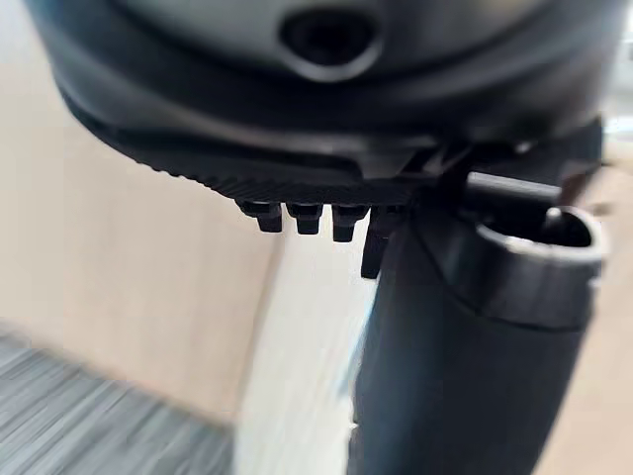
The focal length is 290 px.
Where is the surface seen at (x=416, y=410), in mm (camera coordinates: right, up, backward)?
(17, -31, -58)

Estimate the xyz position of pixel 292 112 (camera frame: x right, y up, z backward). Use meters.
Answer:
(-0.006, 0.023, -0.049)

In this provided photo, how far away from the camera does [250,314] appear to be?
2.748 ft

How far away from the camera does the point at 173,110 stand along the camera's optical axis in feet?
0.160

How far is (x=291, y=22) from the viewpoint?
4.2cm

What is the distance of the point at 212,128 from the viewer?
5.1cm

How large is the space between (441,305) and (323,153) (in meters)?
0.034

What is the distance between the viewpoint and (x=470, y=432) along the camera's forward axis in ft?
0.176

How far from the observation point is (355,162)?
5.5 centimetres

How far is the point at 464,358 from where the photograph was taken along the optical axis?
52 mm

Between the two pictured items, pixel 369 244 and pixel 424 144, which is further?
pixel 369 244

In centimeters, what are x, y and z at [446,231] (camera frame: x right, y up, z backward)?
(2.0, 0.4, -5.2)

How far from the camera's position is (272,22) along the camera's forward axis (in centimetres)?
4.2

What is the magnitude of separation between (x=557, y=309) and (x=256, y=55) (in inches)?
2.37

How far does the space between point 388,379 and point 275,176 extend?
0.048 meters

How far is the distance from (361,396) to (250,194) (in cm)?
5.7

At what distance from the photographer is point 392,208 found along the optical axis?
8.9 cm

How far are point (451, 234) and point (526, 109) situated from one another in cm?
2.3

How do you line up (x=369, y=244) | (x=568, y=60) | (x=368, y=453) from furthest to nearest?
(x=369, y=244)
(x=368, y=453)
(x=568, y=60)

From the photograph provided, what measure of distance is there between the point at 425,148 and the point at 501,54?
1.6cm

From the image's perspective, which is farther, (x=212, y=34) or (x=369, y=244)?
(x=369, y=244)

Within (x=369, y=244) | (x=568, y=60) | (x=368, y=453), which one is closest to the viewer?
(x=568, y=60)

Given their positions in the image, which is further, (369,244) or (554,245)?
(369,244)
